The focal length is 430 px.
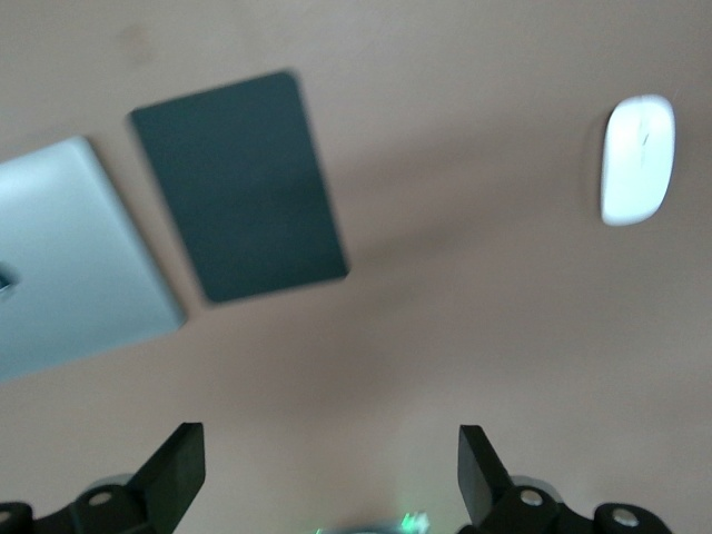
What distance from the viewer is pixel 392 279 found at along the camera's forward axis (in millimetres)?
462

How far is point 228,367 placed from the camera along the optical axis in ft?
1.665

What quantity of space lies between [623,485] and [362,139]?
22.82 inches

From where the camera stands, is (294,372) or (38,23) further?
(294,372)

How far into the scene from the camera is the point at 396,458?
22.27 inches

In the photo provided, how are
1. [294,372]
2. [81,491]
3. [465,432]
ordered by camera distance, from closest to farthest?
[465,432] → [294,372] → [81,491]

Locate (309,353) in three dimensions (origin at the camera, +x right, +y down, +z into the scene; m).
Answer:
(-0.057, 0.094, 0.499)

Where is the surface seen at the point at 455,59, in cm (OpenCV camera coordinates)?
(8.4, -18.6, 37.6)

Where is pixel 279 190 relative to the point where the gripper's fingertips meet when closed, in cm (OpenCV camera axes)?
(-6.8, -14.2, 25.9)

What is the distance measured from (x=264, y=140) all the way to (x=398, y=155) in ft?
0.419

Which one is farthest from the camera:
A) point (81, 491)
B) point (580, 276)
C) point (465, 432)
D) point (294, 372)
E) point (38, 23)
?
point (81, 491)

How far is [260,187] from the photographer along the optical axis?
422 millimetres

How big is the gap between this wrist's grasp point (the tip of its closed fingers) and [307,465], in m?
0.454

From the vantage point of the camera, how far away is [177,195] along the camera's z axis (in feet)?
1.395

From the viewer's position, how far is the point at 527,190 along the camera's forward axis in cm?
42.4

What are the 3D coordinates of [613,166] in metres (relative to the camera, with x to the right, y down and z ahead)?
(0.237, -0.098, 0.399)

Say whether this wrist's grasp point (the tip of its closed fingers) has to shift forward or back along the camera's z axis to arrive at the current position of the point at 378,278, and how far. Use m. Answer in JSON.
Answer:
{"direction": "forward", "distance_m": 0.297}

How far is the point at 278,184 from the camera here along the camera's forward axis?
1.381 feet

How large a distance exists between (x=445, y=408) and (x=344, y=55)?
1.343 ft

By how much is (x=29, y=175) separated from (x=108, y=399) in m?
0.277

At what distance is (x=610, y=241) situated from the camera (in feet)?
1.459

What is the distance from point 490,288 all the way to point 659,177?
0.617 feet

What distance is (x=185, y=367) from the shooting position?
0.507 meters

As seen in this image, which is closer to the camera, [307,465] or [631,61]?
[631,61]

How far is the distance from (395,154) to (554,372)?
32.0 cm

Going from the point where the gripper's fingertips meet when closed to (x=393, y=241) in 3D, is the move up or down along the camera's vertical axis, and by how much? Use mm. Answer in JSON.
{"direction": "up", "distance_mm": 93}
